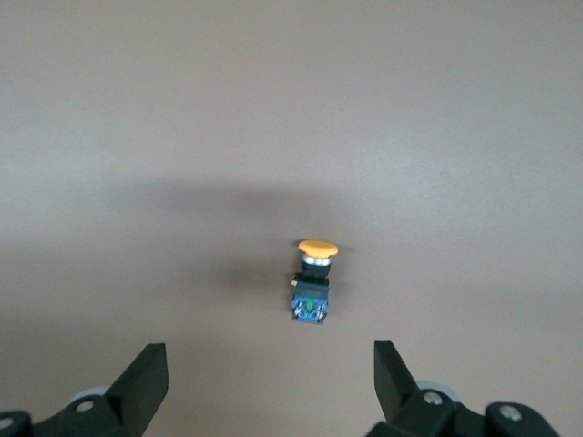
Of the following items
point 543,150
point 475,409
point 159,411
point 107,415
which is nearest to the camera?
point 107,415

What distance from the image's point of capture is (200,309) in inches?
15.08

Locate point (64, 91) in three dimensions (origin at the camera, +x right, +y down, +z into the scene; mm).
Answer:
(-248, -139, 377)

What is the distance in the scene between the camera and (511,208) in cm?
34.2

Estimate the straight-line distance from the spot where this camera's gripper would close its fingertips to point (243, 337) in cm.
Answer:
23.2

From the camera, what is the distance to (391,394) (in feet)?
0.40

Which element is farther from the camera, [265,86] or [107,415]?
[265,86]

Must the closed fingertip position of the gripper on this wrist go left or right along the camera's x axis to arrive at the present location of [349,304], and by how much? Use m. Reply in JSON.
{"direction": "right", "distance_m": 0.069}

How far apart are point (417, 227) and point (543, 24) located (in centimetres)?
22.0

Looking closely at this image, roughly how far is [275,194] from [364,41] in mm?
174

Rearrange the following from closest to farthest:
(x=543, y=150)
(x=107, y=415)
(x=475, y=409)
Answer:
(x=107, y=415) → (x=543, y=150) → (x=475, y=409)

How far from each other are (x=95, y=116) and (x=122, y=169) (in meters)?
0.07

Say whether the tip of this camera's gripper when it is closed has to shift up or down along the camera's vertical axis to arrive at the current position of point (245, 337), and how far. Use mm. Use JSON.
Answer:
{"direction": "down", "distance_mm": 67}

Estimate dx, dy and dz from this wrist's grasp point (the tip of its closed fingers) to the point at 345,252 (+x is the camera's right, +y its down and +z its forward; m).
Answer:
(0.064, -0.026, 0.199)

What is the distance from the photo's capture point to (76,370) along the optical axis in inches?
15.90

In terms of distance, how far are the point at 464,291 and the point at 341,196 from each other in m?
0.16

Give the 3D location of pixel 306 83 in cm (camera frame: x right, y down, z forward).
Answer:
(1.3, -13.7, 35.1)

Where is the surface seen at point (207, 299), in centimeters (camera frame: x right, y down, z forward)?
(-9.4, 8.6, 38.1)

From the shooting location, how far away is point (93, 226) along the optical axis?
1.269 feet

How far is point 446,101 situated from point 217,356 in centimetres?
35.6

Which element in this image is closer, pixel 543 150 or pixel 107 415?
pixel 107 415

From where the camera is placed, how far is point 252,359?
1.254 feet

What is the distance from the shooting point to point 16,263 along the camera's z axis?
40.0 cm

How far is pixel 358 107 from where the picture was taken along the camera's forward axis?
0.35 metres

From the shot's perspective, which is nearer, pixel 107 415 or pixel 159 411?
pixel 107 415

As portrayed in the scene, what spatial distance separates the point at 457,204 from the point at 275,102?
20.8cm

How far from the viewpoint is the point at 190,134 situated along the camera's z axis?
367 millimetres
